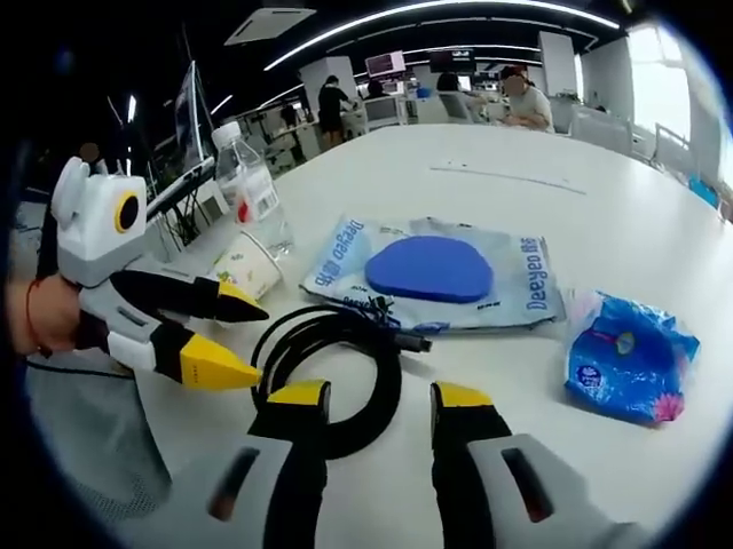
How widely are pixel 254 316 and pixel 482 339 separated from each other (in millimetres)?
173

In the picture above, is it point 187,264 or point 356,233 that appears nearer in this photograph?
point 356,233

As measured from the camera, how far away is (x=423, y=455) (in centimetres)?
10.7

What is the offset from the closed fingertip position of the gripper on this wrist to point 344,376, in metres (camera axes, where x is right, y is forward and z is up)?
(-0.035, 0.028, -0.013)

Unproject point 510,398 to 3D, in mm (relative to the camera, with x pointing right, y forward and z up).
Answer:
(81, 118, -74)

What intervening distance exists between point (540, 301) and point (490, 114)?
8.440 ft

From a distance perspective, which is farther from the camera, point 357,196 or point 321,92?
point 321,92

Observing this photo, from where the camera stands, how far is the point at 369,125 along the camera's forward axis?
2.514m

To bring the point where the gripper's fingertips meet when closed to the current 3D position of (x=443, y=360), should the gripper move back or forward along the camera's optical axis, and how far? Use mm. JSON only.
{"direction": "forward", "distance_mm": 22}

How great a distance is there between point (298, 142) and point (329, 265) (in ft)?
15.710

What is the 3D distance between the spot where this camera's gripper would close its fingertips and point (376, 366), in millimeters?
32

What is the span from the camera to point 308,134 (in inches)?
140.73

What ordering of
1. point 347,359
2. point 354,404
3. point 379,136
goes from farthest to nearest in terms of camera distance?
point 379,136 → point 347,359 → point 354,404

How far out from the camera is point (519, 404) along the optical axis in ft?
0.373

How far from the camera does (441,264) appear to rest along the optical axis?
20.1 cm

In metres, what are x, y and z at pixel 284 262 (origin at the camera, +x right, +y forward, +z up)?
(-0.112, 0.275, 0.019)

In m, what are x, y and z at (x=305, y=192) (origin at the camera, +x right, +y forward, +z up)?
(-0.147, 0.450, 0.172)

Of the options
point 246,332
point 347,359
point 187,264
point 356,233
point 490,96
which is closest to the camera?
point 347,359

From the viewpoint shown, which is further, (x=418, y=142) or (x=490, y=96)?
(x=490, y=96)

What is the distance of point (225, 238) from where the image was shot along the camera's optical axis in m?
0.391

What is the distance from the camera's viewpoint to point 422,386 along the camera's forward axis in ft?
0.460

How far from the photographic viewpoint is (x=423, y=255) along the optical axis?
0.214 metres

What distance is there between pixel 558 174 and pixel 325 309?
1.527ft

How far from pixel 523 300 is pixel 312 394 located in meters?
0.154

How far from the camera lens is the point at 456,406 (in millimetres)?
77

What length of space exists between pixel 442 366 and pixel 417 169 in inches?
14.96

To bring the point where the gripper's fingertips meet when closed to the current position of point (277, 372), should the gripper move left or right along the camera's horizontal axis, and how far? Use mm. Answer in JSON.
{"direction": "left", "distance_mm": 84}
